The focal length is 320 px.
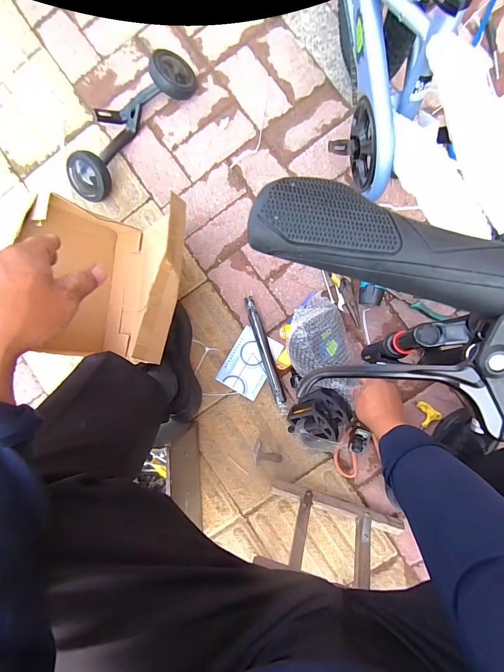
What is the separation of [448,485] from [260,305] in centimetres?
49.8

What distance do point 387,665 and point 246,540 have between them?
0.524 m

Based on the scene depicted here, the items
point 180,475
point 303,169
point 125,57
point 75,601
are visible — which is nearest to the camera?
point 75,601

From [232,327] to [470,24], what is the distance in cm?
87.9

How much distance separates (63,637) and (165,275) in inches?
18.16

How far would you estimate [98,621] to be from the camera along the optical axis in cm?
28.5

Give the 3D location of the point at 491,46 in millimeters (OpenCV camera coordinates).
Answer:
(539, -650, 716)

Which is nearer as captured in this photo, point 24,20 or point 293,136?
point 293,136

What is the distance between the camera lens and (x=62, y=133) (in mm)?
839

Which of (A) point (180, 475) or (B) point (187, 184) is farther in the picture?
(B) point (187, 184)

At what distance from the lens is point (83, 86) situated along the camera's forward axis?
828mm

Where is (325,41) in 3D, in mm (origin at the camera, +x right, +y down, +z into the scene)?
(175, -702, 760)

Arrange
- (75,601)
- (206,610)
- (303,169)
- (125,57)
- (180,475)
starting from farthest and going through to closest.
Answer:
1. (125,57)
2. (303,169)
3. (180,475)
4. (206,610)
5. (75,601)

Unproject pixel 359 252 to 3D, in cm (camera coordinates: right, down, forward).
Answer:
(4.8, -3.7, 14.2)

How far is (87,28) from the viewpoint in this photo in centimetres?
84.1

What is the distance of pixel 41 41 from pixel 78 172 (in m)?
0.438

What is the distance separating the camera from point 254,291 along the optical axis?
2.464ft

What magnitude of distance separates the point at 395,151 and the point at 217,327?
1.588 ft

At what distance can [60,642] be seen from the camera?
0.258 meters

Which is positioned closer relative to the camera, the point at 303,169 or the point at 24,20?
the point at 303,169

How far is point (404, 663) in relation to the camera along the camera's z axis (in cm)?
26.9

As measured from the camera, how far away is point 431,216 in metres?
0.445

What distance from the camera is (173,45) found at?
80.5cm
